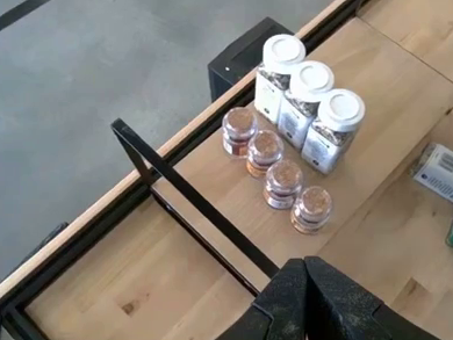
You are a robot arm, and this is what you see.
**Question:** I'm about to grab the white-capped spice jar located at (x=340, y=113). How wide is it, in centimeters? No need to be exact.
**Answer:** I'd say 5 cm.

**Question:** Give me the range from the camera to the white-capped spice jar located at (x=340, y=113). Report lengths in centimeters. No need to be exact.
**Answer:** That's 37 cm.

